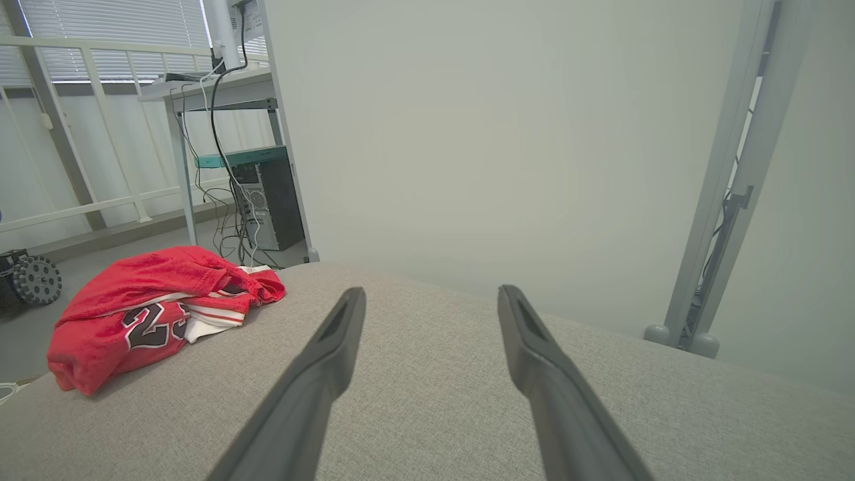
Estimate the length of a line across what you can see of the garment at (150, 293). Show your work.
Physical span ≈ 12.6 cm
Endpoints: (133, 257), (177, 350)
Apparent span = √((177 − 133)² + (350 − 257)²) = 103 px
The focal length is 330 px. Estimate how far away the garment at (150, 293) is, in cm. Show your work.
Depth = focal length × physical span / apparent span = 330 × 12.6 / 103 = 40.4 cm
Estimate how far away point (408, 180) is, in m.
0.787
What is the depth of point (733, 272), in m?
0.517
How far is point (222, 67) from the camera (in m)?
1.125
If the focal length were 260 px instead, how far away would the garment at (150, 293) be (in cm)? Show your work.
Depth = focal length × physical span / apparent span = 260 × 12.6 / 103 = 31.8 cm
